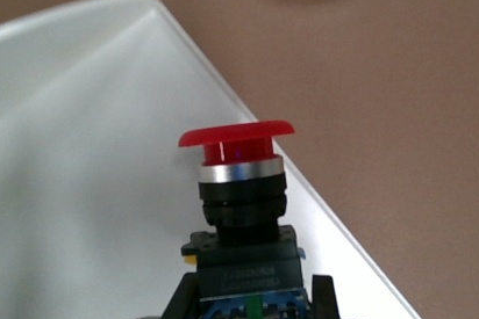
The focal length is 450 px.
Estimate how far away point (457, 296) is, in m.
0.355
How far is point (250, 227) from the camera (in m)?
0.142
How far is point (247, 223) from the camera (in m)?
0.140
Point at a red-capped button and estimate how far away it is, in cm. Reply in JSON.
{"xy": [236, 143], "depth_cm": 14.3}
